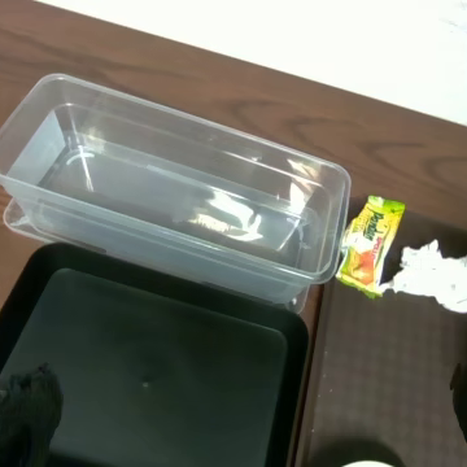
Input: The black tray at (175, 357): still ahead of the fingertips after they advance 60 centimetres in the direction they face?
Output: No.
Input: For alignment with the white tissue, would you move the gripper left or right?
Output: Right.
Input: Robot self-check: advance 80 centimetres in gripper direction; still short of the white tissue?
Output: No.
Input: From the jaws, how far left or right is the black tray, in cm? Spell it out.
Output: Left: seven centimetres.
